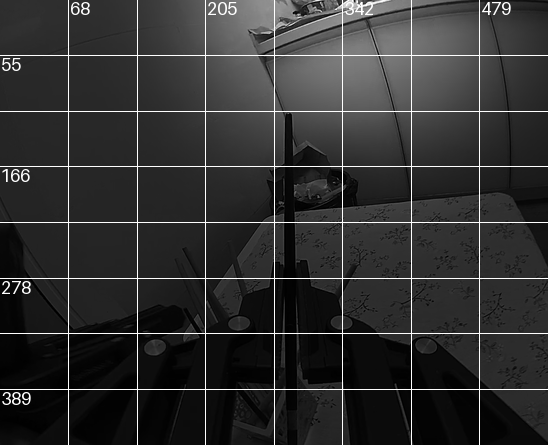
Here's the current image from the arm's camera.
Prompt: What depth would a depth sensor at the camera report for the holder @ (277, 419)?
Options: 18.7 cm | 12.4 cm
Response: 18.7 cm

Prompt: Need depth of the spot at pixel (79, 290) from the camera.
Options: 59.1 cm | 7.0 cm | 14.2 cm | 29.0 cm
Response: 29.0 cm

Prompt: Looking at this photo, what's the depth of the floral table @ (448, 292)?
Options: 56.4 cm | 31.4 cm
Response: 31.4 cm

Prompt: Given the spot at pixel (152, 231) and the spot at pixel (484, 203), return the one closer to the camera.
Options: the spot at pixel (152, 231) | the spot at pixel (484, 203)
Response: the spot at pixel (484, 203)

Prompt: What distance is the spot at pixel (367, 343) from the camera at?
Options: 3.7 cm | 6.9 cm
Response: 6.9 cm

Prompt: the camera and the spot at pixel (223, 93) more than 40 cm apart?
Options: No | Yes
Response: Yes

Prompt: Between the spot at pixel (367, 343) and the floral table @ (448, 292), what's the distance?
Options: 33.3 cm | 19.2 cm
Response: 33.3 cm

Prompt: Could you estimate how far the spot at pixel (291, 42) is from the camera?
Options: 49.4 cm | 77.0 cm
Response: 77.0 cm

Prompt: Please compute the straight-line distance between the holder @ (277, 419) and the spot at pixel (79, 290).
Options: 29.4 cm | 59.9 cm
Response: 29.4 cm

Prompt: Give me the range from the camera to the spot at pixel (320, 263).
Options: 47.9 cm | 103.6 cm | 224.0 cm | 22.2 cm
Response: 47.9 cm

